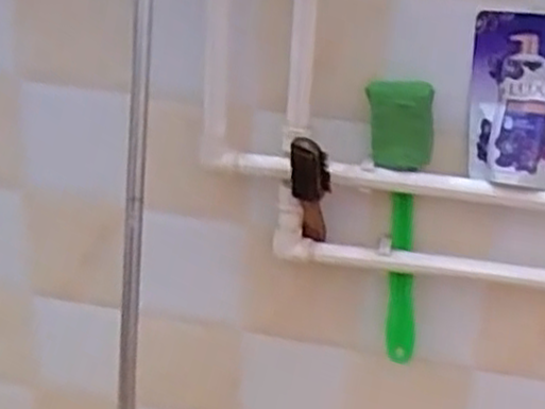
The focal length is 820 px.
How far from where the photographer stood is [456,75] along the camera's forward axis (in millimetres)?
875

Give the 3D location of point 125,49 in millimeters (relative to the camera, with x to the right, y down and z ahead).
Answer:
(-161, -171, 920)

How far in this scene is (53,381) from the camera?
1117mm

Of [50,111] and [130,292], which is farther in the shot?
[50,111]

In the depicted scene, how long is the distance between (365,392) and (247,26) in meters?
0.48

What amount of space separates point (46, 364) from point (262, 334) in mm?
303

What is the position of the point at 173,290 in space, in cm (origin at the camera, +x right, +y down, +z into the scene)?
(-12.4, 10.8, 104.0)

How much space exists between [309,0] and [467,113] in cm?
21.0

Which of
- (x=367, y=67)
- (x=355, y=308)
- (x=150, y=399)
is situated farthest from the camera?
(x=150, y=399)

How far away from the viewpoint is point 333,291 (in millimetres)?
972

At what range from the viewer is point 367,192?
2.989 feet

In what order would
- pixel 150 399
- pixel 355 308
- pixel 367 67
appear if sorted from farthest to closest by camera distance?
pixel 150 399 → pixel 355 308 → pixel 367 67

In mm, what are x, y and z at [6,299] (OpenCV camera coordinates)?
(-348, 124, 1101)

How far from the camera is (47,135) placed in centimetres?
101.3

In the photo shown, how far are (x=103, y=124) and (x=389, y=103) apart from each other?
0.34 m

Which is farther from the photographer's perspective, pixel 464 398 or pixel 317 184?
pixel 464 398

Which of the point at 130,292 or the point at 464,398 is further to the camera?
the point at 464,398

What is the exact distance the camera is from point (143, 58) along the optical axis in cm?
91.0

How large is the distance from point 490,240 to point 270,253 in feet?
0.83

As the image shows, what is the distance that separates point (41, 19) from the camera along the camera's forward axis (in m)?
0.94

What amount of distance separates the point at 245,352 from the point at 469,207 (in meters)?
0.35

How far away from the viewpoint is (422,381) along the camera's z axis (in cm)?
100.8

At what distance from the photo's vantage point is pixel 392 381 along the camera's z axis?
40.12 inches
